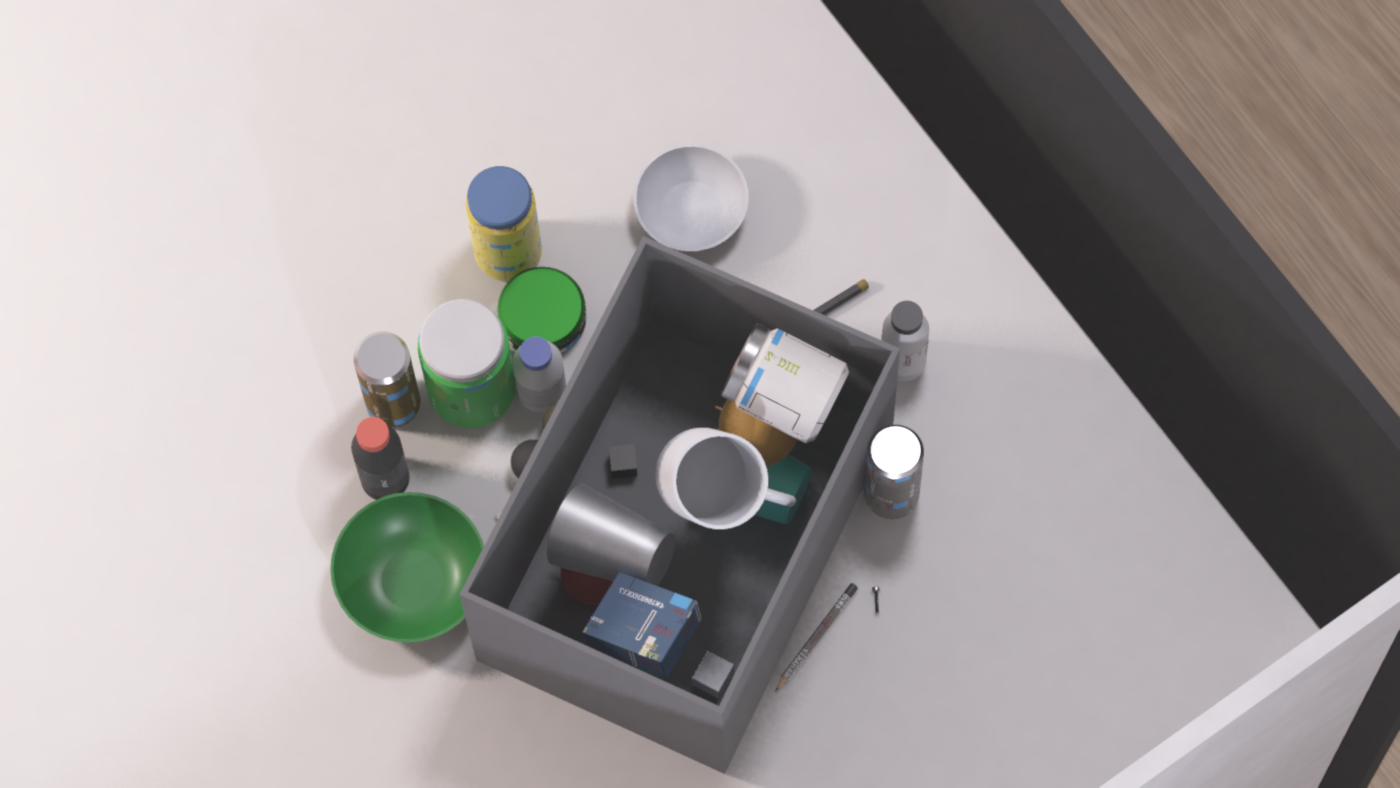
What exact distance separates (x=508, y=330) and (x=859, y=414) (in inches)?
13.67

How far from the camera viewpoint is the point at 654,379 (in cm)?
404.3

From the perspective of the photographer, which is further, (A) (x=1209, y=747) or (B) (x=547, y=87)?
(B) (x=547, y=87)

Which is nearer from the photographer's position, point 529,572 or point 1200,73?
point 529,572

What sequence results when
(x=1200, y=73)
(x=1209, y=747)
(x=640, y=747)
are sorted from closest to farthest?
1. (x=1209, y=747)
2. (x=640, y=747)
3. (x=1200, y=73)

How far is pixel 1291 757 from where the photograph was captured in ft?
13.224

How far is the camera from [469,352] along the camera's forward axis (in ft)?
12.820

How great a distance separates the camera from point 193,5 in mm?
4184

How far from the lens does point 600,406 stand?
3985mm

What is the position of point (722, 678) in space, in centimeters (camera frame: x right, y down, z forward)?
(2.1, 26.6, 391.9)

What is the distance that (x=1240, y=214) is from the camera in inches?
201.17

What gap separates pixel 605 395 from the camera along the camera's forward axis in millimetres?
3986

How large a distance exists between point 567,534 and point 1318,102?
1.653 m

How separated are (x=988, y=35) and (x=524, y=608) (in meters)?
0.731

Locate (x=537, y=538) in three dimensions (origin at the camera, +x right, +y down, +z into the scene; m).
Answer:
(-0.154, 0.137, 3.963)

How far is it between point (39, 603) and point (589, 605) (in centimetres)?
52.4

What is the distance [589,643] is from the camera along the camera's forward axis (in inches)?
150.54
